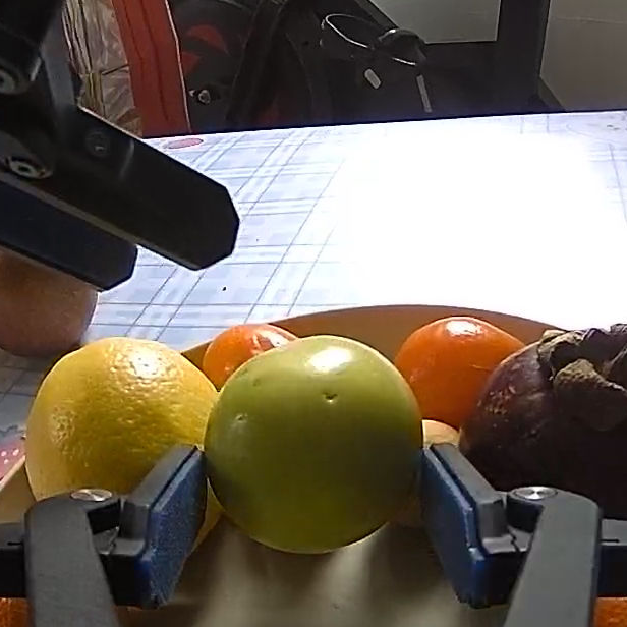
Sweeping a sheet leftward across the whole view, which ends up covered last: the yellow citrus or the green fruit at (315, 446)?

The yellow citrus

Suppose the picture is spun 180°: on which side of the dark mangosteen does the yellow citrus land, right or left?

Right

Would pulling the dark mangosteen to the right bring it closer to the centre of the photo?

No

